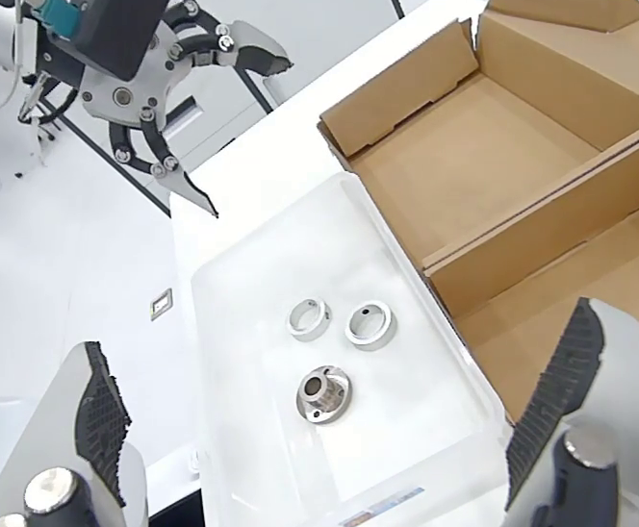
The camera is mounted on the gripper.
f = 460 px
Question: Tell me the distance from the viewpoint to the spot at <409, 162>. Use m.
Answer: 0.566

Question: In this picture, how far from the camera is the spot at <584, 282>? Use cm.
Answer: 35.9

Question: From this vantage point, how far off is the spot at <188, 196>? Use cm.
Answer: 34.6

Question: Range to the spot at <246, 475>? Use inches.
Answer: 16.4

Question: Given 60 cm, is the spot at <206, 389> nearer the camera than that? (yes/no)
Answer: Yes.

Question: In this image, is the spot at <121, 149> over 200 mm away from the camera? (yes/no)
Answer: Yes.

